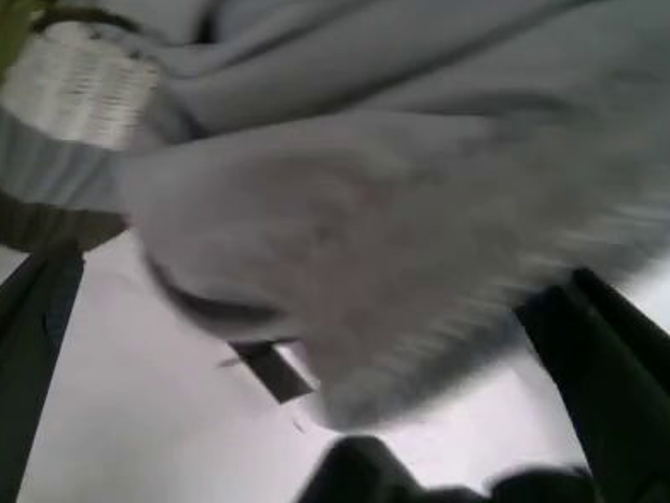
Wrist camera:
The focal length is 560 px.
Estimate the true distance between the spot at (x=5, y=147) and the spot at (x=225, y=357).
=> 52.7 centimetres
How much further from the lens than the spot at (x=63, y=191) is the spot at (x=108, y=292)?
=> 18.5 centimetres
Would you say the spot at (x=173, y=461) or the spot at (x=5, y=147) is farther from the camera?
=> the spot at (x=173, y=461)
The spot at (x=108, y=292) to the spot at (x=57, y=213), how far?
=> 18.8 centimetres
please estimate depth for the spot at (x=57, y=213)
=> 74.0 centimetres
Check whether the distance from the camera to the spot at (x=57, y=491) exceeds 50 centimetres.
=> yes
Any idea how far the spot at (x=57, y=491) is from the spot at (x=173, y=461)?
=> 18.3 centimetres
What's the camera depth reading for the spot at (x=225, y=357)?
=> 98.6 centimetres
